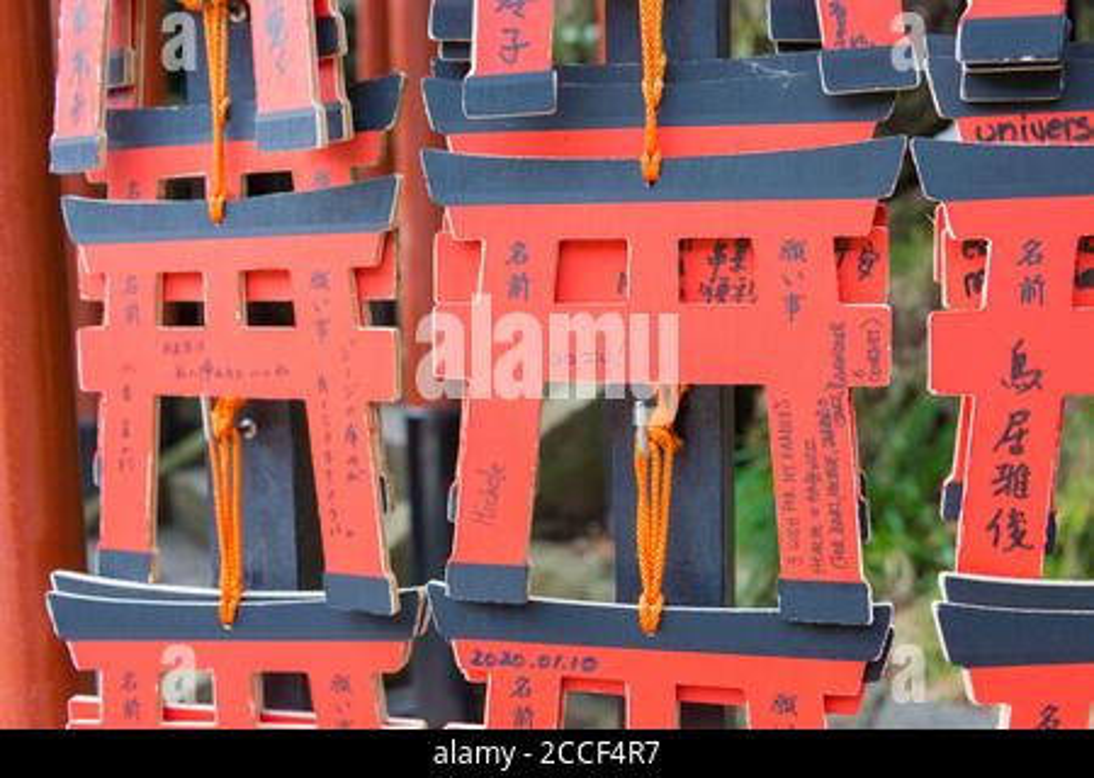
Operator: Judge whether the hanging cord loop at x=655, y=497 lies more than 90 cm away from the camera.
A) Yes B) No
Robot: B) No
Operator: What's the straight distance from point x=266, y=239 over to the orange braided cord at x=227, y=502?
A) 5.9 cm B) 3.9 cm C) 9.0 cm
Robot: C) 9.0 cm
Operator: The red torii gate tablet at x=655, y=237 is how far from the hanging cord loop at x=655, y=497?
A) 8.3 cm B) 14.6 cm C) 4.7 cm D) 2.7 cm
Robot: A) 8.3 cm
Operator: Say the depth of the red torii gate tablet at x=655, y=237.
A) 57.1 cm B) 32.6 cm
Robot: A) 57.1 cm
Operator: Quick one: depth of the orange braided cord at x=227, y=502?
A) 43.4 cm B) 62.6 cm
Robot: B) 62.6 cm
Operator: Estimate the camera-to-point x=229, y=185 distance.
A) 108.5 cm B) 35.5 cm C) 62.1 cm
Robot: C) 62.1 cm
